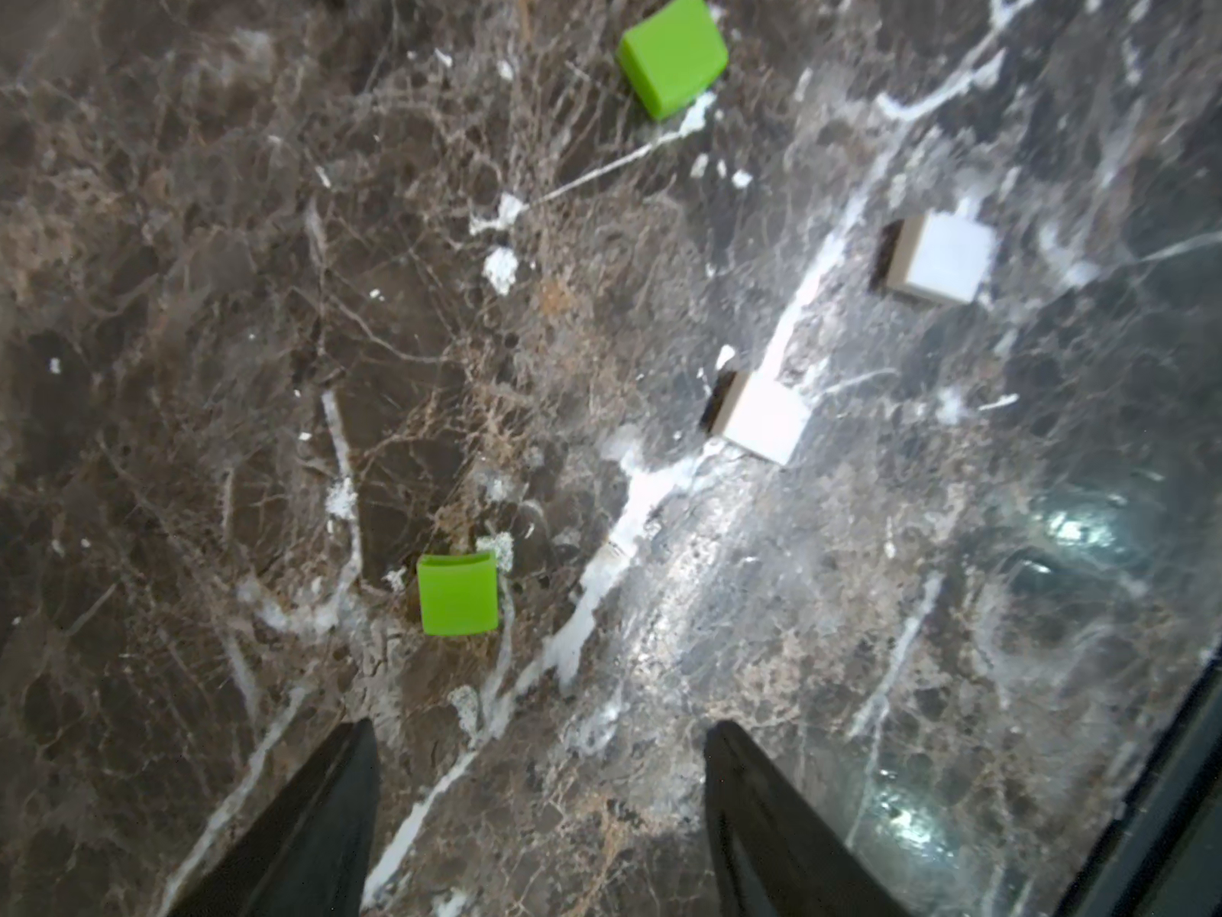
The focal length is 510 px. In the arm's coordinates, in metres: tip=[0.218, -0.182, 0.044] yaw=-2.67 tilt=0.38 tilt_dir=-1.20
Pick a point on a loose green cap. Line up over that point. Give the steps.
Loose green cap: pixel (456, 594)
Spot straight below the gripper: (531, 657)
Gap right in the image ≈ -0.018 m
Gap up in the image ≈ 0.018 m
Image right, in the arm's axes = (cos(yaw), sin(yaw)) = (cos(-2.67), sin(-2.67)) = (-0.891, -0.454)
Image up, in the arm's axes = (-sin(yaw), cos(yaw)) = (0.454, -0.891)
Move = gap right * image right + gap up * image up = -0.018 * (-0.891, -0.454) + 0.018 * (0.454, -0.891) = (0.024, -0.008) m
New position = tip + move = (0.218, -0.182) + (0.024, -0.008) = (0.242, -0.190) m
Length of the move = sqrt(0.024^2 + (-0.008)^2) = 0.025 m
Already lined up (within 0.02 m)? 0.025 >= 0.02, so no
